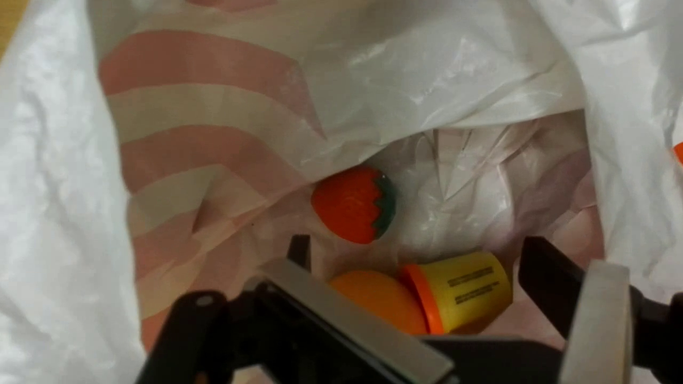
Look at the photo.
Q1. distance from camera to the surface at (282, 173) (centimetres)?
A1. 22.5 cm

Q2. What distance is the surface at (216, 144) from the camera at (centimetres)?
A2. 22.9 cm

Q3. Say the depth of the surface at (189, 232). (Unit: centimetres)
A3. 24.1 cm

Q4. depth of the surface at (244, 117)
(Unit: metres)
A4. 0.223 m

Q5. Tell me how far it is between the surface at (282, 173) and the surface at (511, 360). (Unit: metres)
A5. 0.163 m

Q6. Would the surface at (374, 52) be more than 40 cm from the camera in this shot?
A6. Nope

